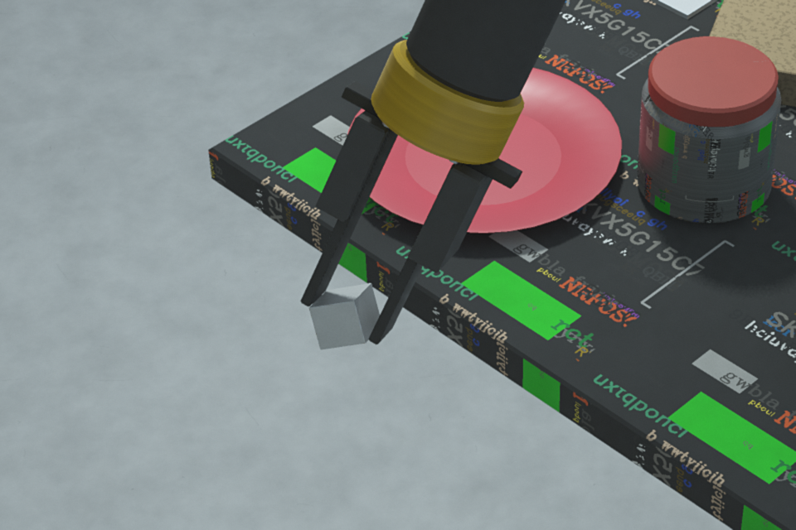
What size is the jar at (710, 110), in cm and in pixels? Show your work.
Real size ~ 12.3 cm
Edges: (700, 223), (717, 36)
Apparent size = sqrt((717 - 700)**2 + (223 - 36)**2) = 188 px
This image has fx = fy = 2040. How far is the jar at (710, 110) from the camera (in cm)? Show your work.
Depth = focal length * real size / apparent size = 2040 * 12.3 / 188 = 133.5 cm
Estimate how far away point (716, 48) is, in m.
1.33
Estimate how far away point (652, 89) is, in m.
1.31
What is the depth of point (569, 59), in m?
1.49
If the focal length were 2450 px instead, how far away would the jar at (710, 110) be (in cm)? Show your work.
Depth = focal length * real size / apparent size = 2450 * 12.3 / 188 = 160.3 cm
